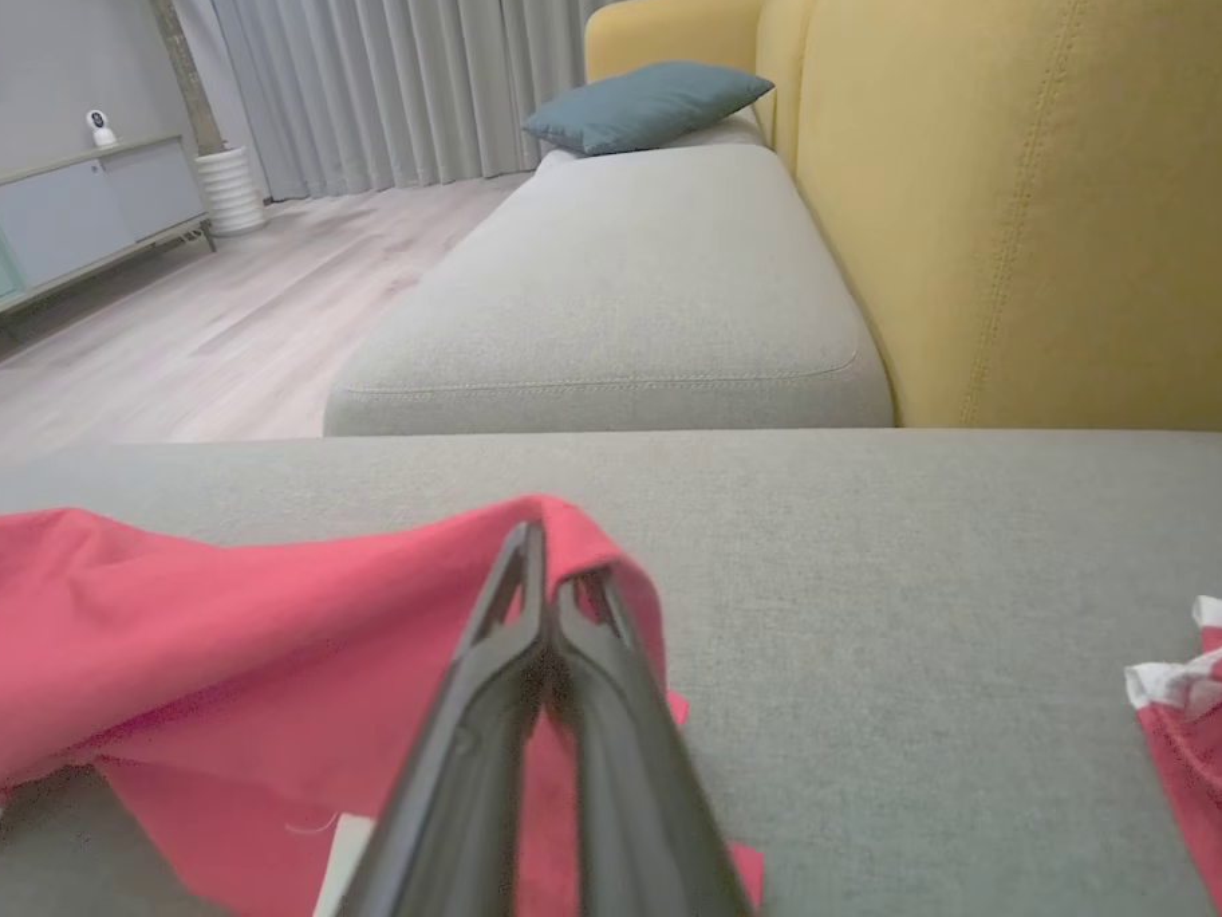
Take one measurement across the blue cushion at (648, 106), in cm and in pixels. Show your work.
Real size ~ 50.0 cm
Edges: (544, 139), (749, 75)
Size in the image = sqrt((749 - 544)**2 + (139 - 75)**2) = 215 px
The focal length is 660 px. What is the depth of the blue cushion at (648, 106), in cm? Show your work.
Depth = focal length * real size / size in the image = 660 * 50.0 / 215 = 153.5 cm
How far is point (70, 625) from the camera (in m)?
0.228
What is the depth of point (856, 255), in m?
0.748
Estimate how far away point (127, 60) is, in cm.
286.5
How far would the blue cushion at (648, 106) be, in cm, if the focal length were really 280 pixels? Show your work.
Depth = focal length * real size / size in the image = 280 * 50.0 / 215 = 65.1 cm
